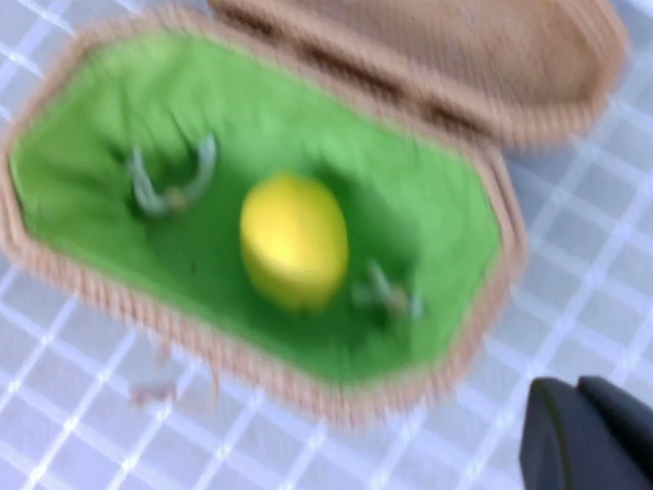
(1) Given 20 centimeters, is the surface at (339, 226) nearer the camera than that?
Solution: No.
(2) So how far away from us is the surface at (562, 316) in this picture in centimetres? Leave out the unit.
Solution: 42.4
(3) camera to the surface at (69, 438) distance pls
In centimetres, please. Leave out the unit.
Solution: 41.0
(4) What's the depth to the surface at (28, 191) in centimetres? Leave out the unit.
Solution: 31.5
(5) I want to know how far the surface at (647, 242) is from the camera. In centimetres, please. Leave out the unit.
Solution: 42.8
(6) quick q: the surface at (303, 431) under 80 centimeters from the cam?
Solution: Yes.
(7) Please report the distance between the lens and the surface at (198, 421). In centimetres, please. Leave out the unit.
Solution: 41.2
